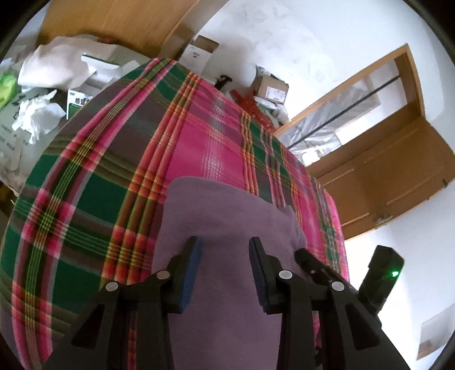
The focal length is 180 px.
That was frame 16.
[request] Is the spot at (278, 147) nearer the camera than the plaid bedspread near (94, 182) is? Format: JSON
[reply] {"value": false}
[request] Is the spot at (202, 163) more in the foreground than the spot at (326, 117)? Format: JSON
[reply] {"value": true}
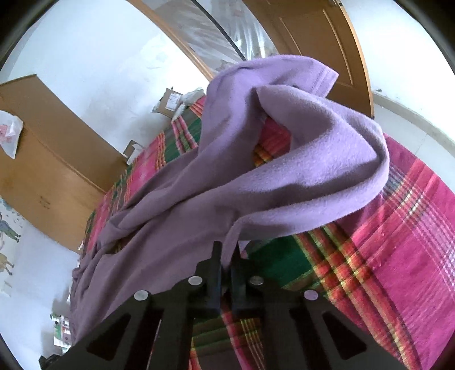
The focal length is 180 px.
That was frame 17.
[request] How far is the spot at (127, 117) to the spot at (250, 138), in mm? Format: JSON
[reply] {"value_mm": 1404}
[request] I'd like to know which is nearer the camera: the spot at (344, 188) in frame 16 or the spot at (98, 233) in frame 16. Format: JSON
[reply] {"value": "spot at (98, 233) in frame 16"}
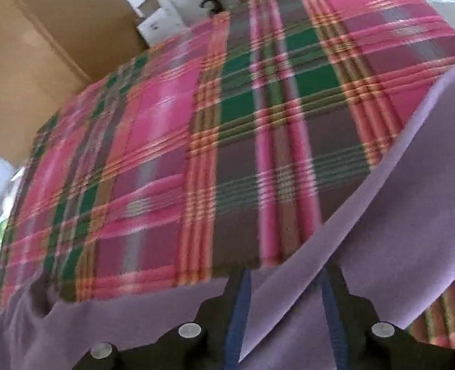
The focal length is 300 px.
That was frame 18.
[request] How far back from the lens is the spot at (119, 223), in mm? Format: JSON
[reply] {"value_mm": 264}
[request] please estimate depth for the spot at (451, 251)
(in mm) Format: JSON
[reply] {"value_mm": 110}
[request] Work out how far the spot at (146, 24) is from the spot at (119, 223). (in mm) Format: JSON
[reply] {"value_mm": 1193}
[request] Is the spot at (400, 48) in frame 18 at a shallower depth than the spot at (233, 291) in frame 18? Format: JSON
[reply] {"value": false}
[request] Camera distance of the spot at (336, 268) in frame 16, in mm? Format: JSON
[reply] {"value_mm": 387}
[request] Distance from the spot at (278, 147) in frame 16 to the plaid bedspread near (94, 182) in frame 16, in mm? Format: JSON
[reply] {"value_mm": 398}
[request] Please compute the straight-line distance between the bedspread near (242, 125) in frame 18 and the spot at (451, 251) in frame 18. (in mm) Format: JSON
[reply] {"value_mm": 182}
